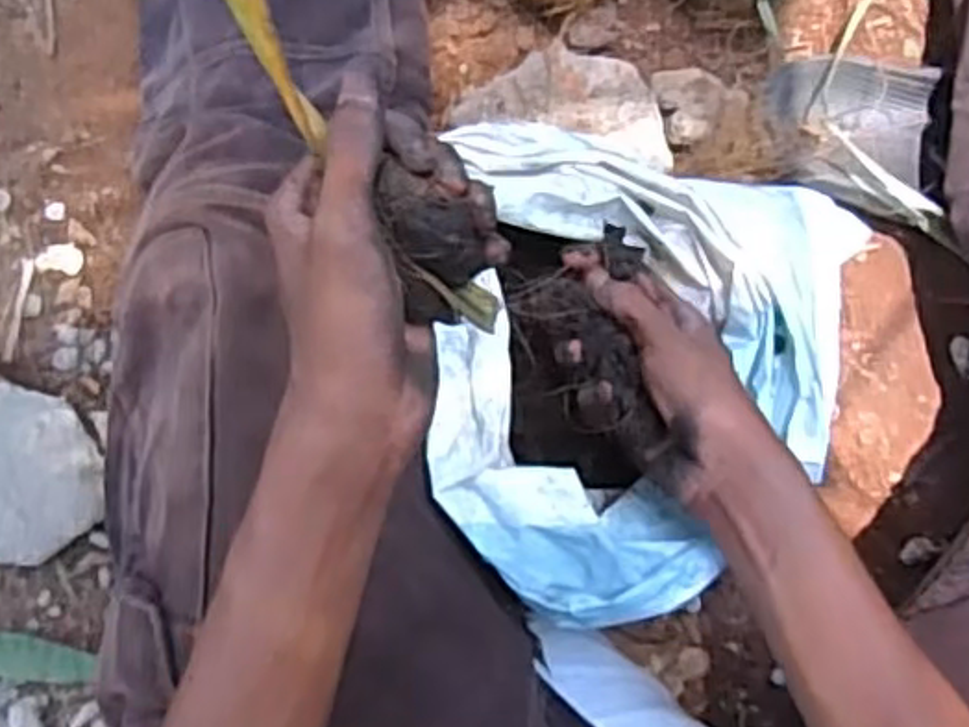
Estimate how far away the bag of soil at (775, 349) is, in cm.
59.9
